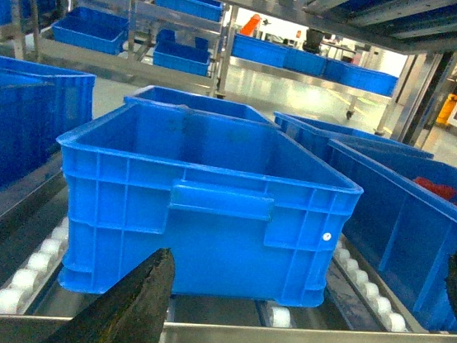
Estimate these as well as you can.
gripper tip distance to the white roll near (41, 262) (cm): 40.9
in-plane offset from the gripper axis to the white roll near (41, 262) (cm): 28.1 to the left, 19.0 down
